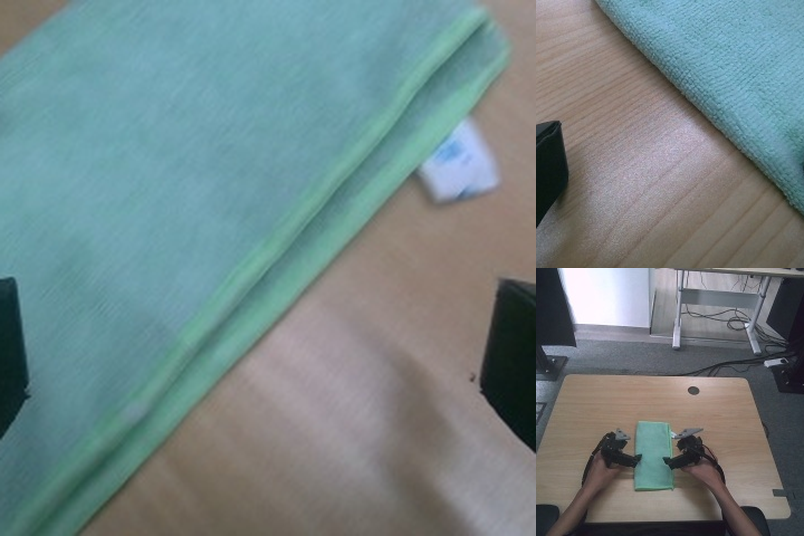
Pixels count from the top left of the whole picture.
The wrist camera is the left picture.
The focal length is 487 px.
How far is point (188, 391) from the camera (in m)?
0.120
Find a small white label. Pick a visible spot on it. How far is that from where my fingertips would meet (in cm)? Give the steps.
Where the fingertips would meet: pixel (247, 295), depth ≈ 11.2 cm
Small white label: pixel (459, 166), depth ≈ 14.1 cm
Ahead = object depth - fingertip depth = 14.1 - 11.2 = 2.9 cm
Right of the fingertips ≈ 6.4 cm
Down from the fingertips ≈ -3.6 cm
Straight-line distance = √(ahead² + right² + down²) = √(2.9² + 6.4² + (-3.6)²) = 7.9 cm
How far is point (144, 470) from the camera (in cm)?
11.4
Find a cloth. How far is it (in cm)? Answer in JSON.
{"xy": [106, 210], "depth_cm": 13.9}
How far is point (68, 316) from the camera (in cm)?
12.7
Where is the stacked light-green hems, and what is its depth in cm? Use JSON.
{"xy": [273, 278], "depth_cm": 13.1}
